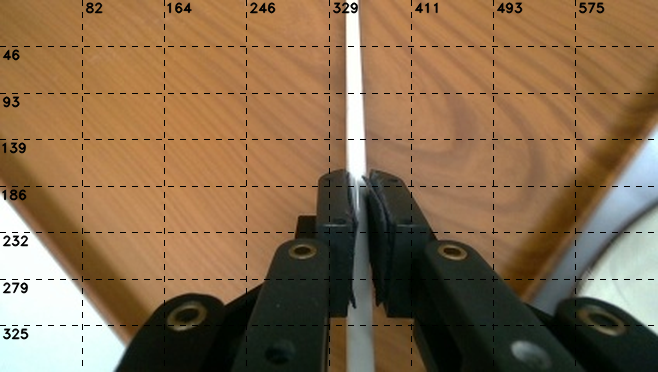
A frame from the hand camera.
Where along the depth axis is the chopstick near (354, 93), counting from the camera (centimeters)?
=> Close to 11.7 cm.
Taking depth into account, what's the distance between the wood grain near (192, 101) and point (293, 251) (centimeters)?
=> 9.3 cm or so.
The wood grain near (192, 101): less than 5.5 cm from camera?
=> No.
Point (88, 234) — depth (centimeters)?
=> That's 12.0 cm.
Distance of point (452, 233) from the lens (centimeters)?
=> About 11.9 cm.
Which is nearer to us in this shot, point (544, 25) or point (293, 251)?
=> That's point (293, 251).
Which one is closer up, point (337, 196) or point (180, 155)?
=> The nearer one is point (337, 196).
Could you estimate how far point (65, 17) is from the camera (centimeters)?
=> Maybe 14.8 cm.
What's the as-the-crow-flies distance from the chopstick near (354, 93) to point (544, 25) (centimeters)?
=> About 9.5 cm apart.
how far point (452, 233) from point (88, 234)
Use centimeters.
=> It comes to 13.0 cm.
